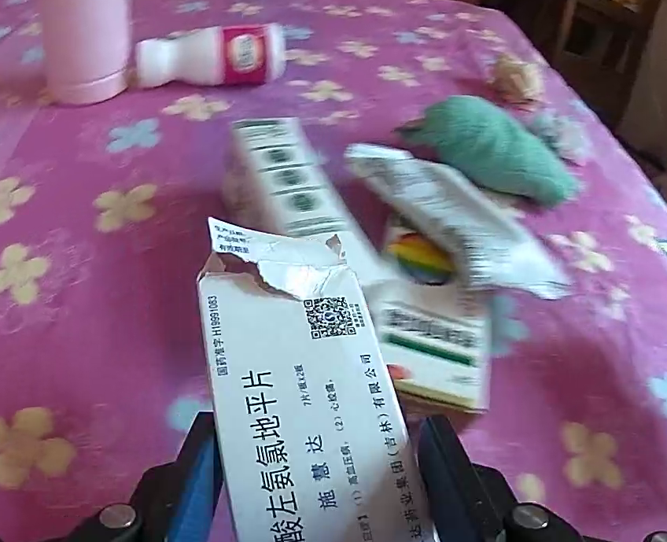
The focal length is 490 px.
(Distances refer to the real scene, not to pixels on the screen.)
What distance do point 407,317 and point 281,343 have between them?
0.092 metres

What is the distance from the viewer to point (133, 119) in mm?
312

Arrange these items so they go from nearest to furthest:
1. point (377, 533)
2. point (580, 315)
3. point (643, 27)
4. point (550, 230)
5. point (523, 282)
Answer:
point (377, 533) < point (523, 282) < point (580, 315) < point (550, 230) < point (643, 27)

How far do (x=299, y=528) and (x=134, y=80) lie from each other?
0.348 m

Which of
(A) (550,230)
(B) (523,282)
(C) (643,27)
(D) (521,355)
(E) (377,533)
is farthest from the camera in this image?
(C) (643,27)

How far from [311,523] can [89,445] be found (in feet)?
0.375

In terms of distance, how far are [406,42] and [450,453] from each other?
51.7cm

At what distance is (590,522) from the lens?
17.6 centimetres

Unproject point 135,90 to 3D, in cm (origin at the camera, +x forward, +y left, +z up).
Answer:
(33.9, 15.3, 14.4)

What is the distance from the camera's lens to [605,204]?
0.361 meters

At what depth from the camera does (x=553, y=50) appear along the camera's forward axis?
1240 mm

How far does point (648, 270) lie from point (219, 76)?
35.8cm

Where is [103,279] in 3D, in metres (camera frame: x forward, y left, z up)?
(0.217, 0.112, -0.003)

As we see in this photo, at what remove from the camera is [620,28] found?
125.2 cm

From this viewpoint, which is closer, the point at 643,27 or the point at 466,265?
the point at 466,265

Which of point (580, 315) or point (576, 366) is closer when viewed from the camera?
point (576, 366)

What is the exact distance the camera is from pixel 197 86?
355mm

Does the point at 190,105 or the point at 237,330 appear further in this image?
the point at 190,105

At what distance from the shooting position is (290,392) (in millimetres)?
113

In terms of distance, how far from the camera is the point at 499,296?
0.259 meters

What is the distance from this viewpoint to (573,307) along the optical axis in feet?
0.873

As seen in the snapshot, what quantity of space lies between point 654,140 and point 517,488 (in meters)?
1.770

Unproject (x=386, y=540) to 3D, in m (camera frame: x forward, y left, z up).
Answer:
(0.095, -0.012, -0.059)
